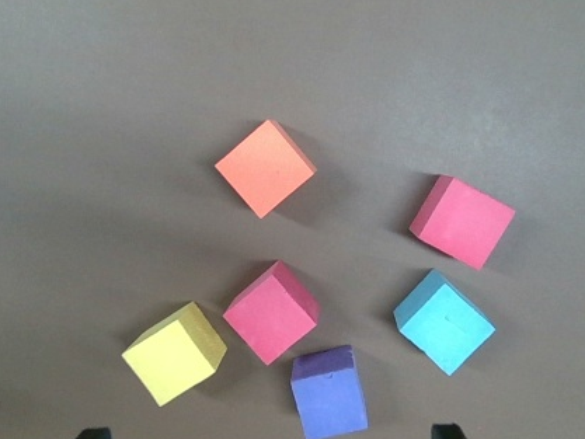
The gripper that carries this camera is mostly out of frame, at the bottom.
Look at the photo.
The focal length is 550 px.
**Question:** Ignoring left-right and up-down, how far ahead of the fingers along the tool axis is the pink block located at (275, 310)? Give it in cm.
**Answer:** 30.8

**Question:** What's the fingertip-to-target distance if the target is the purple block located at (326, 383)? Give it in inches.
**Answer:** 12.8

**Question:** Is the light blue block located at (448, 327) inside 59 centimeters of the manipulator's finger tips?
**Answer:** yes

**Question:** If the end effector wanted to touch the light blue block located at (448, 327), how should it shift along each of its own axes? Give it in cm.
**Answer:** right: 13.3, down: 5.5 and forward: 29.9

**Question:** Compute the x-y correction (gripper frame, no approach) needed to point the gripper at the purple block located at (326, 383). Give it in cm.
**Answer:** right: 2.9 and down: 10.8

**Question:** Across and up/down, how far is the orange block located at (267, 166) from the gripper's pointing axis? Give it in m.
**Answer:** left: 0.021 and up: 0.083

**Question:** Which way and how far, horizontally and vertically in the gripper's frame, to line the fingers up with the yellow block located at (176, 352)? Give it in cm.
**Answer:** left: 10.5 and down: 8.2

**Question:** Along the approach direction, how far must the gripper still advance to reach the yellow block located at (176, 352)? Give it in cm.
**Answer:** 31.3

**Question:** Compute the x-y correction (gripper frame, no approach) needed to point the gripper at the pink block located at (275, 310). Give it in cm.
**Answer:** left: 1.5 and down: 4.2

